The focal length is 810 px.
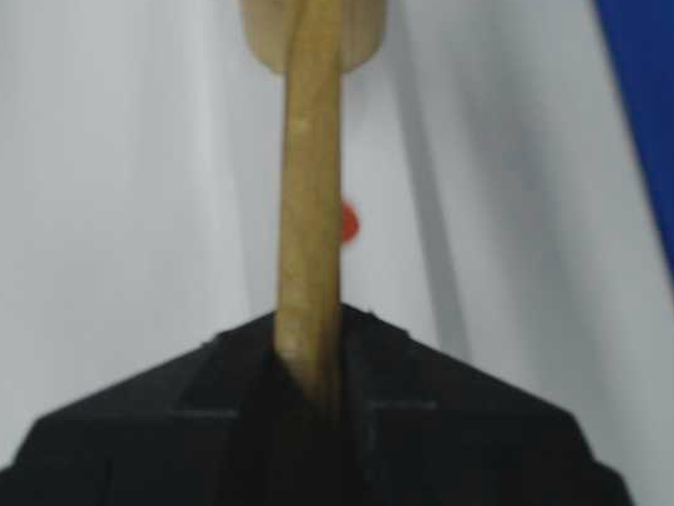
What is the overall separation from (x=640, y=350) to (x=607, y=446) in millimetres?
35

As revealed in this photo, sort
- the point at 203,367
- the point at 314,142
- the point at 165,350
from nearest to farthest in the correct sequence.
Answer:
the point at 203,367 → the point at 314,142 → the point at 165,350

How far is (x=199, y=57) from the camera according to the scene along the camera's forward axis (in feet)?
0.994

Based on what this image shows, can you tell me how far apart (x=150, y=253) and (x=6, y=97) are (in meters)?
0.084

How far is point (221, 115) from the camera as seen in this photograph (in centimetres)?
29.2

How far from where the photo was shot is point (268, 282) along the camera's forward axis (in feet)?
0.872

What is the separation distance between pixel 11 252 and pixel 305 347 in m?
0.193

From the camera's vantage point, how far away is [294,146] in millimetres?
135

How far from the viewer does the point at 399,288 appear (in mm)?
279

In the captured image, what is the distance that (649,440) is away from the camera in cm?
26.5

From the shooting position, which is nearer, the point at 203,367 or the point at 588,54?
the point at 203,367

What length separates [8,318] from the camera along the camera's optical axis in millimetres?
275

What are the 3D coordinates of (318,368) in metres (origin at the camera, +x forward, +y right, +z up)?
(0.123, -0.003, -0.018)

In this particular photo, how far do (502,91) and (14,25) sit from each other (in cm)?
18.8

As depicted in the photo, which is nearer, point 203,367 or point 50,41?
point 203,367

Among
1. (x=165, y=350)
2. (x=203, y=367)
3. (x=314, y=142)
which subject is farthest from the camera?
(x=165, y=350)

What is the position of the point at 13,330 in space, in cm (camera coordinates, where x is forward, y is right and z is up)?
(27.4, -11.1, -2.7)

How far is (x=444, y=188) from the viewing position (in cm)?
29.5

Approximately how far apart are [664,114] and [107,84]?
208 mm

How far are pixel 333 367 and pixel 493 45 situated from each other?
22.2cm

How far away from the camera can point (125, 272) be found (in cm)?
28.0

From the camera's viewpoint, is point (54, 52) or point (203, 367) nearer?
point (203, 367)

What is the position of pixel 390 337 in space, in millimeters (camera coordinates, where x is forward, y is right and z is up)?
(114, 8, -12)
